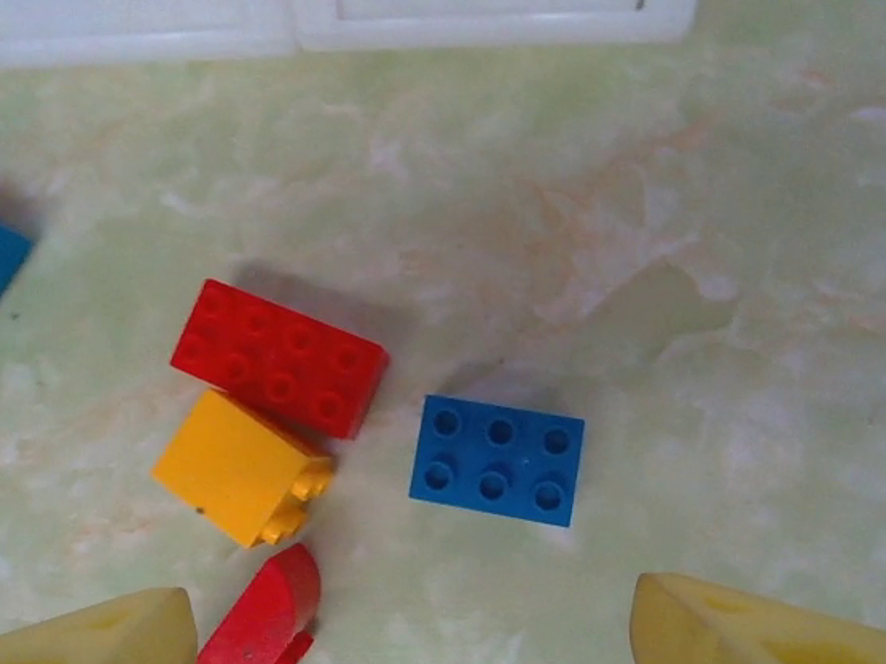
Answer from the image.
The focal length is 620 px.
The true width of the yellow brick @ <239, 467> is 33mm.
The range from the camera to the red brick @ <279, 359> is 194mm.
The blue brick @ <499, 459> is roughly 32mm across.
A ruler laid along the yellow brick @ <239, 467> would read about 49mm.
